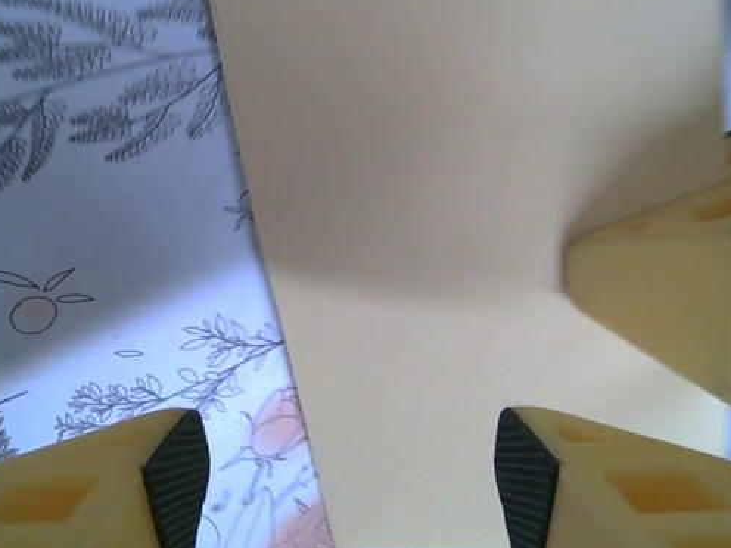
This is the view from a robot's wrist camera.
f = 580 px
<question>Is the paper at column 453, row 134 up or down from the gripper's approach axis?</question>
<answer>up</answer>
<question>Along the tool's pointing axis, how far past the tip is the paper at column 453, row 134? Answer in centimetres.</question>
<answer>4.9 centimetres</answer>
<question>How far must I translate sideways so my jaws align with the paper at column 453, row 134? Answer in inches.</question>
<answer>0.9 inches to the right</answer>
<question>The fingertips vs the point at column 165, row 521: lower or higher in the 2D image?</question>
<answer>higher</answer>
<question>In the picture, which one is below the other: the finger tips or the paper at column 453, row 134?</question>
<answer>the finger tips</answer>
